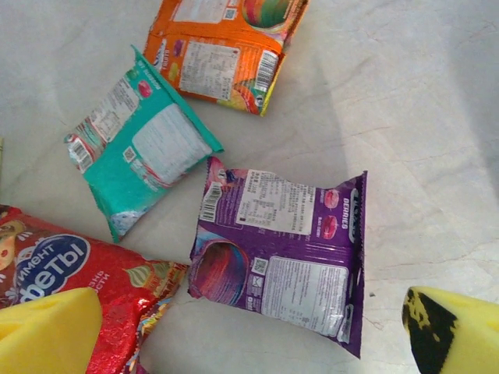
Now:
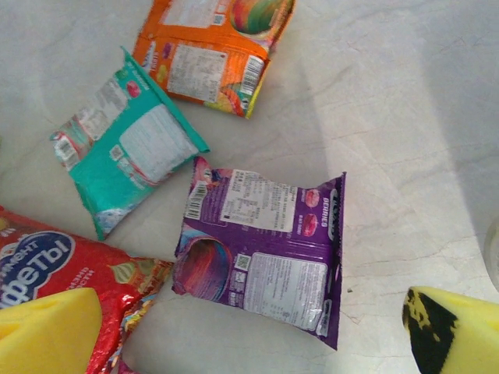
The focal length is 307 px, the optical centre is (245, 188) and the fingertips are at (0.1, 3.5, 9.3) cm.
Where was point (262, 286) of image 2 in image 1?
[280, 291]
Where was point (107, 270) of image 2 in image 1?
[122, 274]
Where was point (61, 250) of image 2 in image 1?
[77, 253]
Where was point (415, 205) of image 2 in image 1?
[441, 204]
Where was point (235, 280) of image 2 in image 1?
[252, 285]
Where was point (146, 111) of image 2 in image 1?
[158, 110]
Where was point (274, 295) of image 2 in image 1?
[292, 300]
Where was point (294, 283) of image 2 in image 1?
[313, 288]
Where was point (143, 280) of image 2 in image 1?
[158, 283]
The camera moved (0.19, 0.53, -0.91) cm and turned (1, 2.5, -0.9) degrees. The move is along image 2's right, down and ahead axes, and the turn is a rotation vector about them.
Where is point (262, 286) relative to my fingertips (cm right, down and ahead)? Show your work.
Match in image 1: (280, 291)
Lens distortion: small
With the camera's turn undone = (280, 291) rotated by (-1, -2.5, 0.9) degrees = (265, 297)
Disparity in y = 297 − 286 = 11 px
Pixels from centre = 297 − 188 = 109 px
Depth = (focal length × move down − pixels from centre × move ahead) ÷ disparity = (307 × 0.53 − 109 × (-0.91)) ÷ 11 = (162.71 − (-99.19)) ÷ 11 = 261.9 ÷ 11 = 23.8 cm
Right of the camera = (x − centre x) × depth ÷ focal length = (262 − 245) × 23.8 ÷ 307 = 1.3 cm
Down from the camera = (y − centre y) × depth ÷ focal length = (286 − 188) × 23.8 ÷ 307 = 7.6 cm
Offset = (right, down, depth) − fingertips = (1.3, 7.6, 23.8) − (0.1, 3.5, 9.3) = (1.2, 4.1, 14.5) cm
Between the fingers? no
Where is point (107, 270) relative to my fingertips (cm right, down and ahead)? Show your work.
Match in image 1: (122, 274)
Lens distortion: small
With the camera's turn undone = (122, 274) rotated by (-1, -2.5, 0.9) degrees = (104, 279)
Disparity in y = 279 − 270 = 9 px, too small to triangulate
Estimated depth ≈ 27.0 cm
Right of the camera ≈ -12.3 cm
Down from the camera ≈ 7.3 cm
Offset = (right, down, depth) − fingertips = (-12.3, 7.3, 27.0) − (0.1, 3.5, 9.3) = (-12.4, 3.8, 17.7) cm
Between the fingers? no
